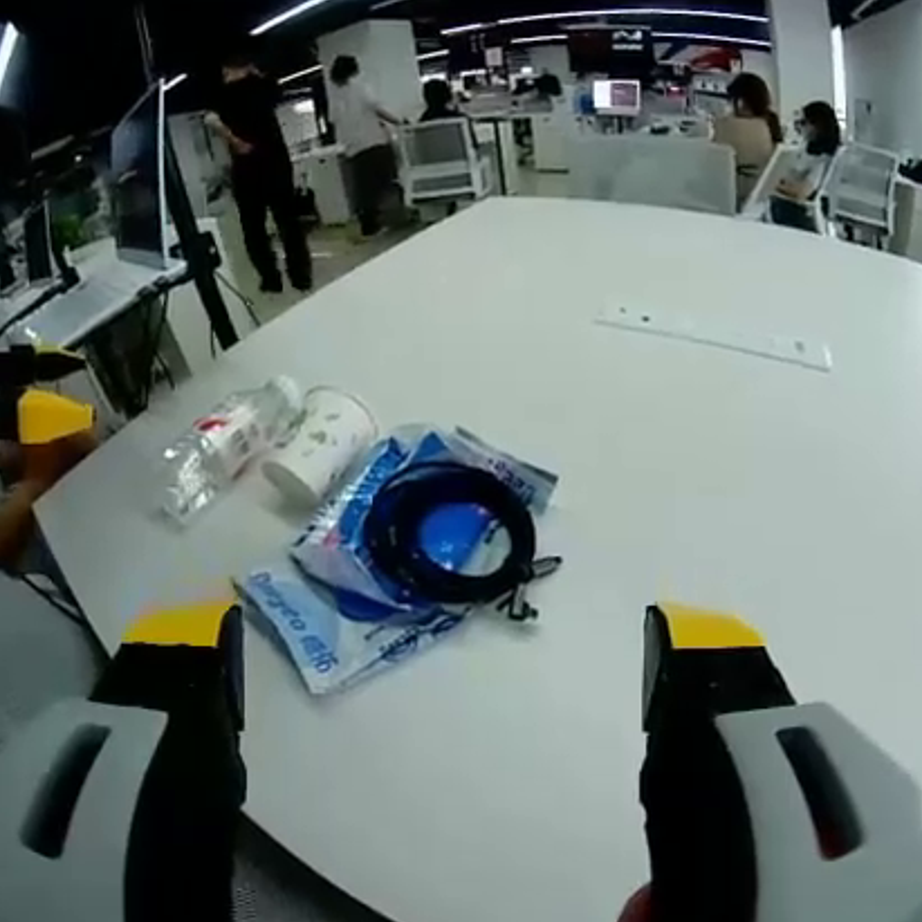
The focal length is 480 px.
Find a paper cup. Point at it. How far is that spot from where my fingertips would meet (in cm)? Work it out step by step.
Where the fingertips would meet: pixel (468, 593), depth ≈ 12.8 cm
Paper cup: pixel (306, 467), depth ≈ 33.7 cm
Ahead = object depth − fingertip depth = 33.7 − 12.8 = 20.9 cm
Right of the fingertips ≈ -10.1 cm
Down from the fingertips ≈ -0.6 cm
Straight-line distance = √(ahead² + right² + down²) = √(20.9² + (-10.1)² + (-0.6)²) = 23.2 cm
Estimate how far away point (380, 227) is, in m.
3.785
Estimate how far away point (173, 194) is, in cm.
59.3
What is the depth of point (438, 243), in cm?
88.0
